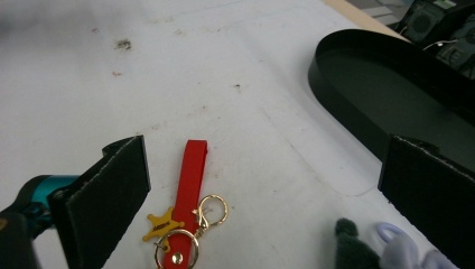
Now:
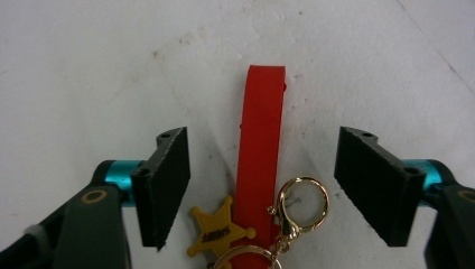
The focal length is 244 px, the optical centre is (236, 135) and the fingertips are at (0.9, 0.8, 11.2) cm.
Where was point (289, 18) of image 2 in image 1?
[212, 120]
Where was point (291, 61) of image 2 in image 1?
[212, 139]
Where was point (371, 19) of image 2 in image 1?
[253, 122]
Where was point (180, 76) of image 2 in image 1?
[150, 145]
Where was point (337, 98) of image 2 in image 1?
[235, 158]
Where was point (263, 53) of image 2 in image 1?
[197, 135]
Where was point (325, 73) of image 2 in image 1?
[229, 146]
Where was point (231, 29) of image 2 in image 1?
[181, 123]
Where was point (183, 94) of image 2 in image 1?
[150, 154]
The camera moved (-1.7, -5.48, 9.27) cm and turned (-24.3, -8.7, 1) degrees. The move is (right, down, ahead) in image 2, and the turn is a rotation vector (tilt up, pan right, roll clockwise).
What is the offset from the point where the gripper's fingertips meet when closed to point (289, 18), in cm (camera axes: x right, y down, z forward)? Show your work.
Match in image 1: (212, 120)
Lens distortion: small
Without the rotation = (212, 120) rotated by (24.3, 8.7, -1) degrees = (248, 6)
Shift in x = 248 - 289 = -41 px
Pixels from centre = 248 - 236 = 12 px
Depth = (focal length * move right - pixels from centre * move ahead) / shift = (244 * (-1.7) - 12 * 9.27) / (-41) = (-414.8 - 111.24) / (-41) = -526.04 / (-41) = 12.8 cm
Right of the camera = (x - centre x) * depth / focal length = (289 - 236) * 12.8 / 244 = 2.8 cm
Down from the camera = (y - centre y) * depth / focal length = (18 - 135) * 12.8 / 244 = -6.1 cm
From the fingertips = (right, down, depth) - fingertips = (2.8, -6.1, 12.8) - (0.9, 0.8, 11.2) = (1.9, -6.9, 1.6) cm
Would closing now pinch that exact spot? no
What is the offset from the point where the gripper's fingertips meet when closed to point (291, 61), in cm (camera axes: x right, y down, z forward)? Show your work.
Match in image 1: (212, 139)
Lens distortion: small
Without the rotation = (212, 139) rotated by (24.3, 8.7, -1) degrees = (248, 30)
Shift in x = 248 - 291 = -43 px
Pixels from centre = 248 - 236 = 12 px
Depth = (focal length * move right - pixels from centre * move ahead) / shift = (244 * (-1.7) - 12 * 9.27) / (-43) = (-414.8 - 111.24) / (-43) = -526.04 / (-43) = 12.2 cm
Right of the camera = (x - centre x) * depth / focal length = (291 - 236) * 12.2 / 244 = 2.8 cm
Down from the camera = (y - centre y) * depth / focal length = (61 - 135) * 12.2 / 244 = -3.7 cm
From the fingertips = (right, down, depth) - fingertips = (2.8, -3.7, 12.2) - (0.9, 0.8, 11.2) = (1.9, -4.5, 1.0) cm
Would closing now pinch that exact spot? no
